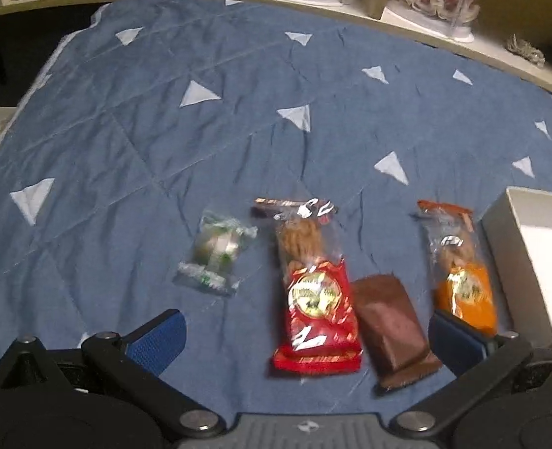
Guess how far the spot at pixel x=209, y=328 is from the lens. Round it.
Answer: Approximately 23 centimetres.
Could you check which is nearer to the camera, the spot at pixel x=466, y=170 or the spot at pixel x=26, y=168?
Answer: The spot at pixel x=26, y=168.
is the spot at pixel x=231, y=291 closer than 30 centimetres to the camera
Answer: Yep.
How far does the spot at pixel x=311, y=282 lie from the point of view of this shot? Round it.
Answer: Approximately 24 centimetres.
Is the distance from the camera to the spot at pixel x=376, y=307 greater than the distance to the spot at pixel x=309, y=144?
Answer: Nope.
I'd like to know the distance between the spot at pixel x=466, y=170 and the spot at pixel x=309, y=144. Round it.
Answer: Approximately 18 centimetres.
